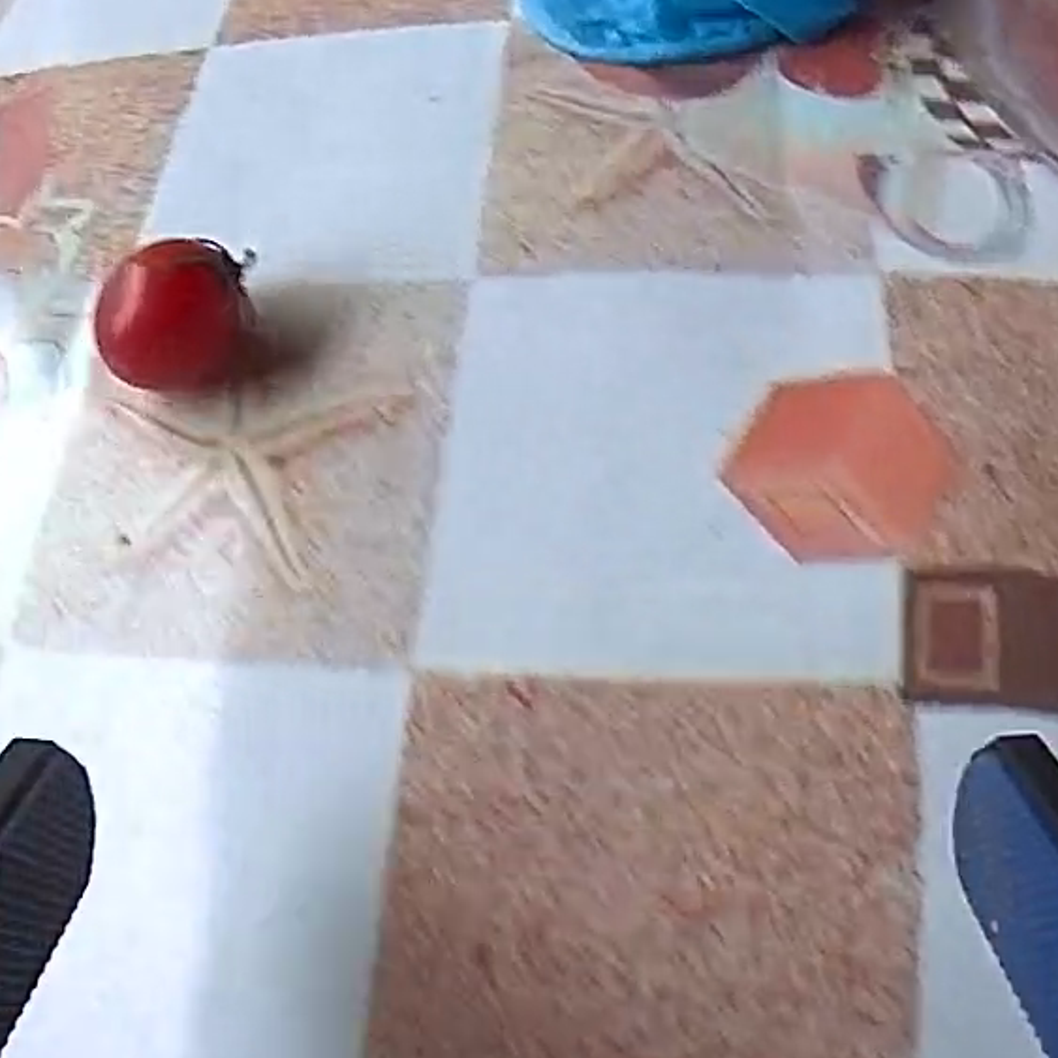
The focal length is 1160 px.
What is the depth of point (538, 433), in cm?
16.5
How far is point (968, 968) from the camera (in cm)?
11.7
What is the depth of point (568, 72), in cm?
20.7
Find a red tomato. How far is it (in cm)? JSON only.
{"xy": [168, 320], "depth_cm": 16.6}
